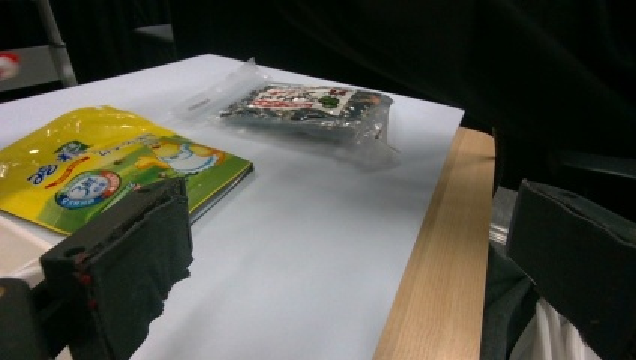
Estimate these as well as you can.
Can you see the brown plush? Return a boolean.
false
For the yellow-green pouch located at <113, 171> and the spot at pixel <30, 113>, which is farther from the camera?
the spot at pixel <30, 113>
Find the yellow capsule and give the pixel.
I'd need a view that shows the yellow capsule, and this one doesn't.
Checking: how far is the spot at pixel <240, 186> from my camera right now?
11.4 inches
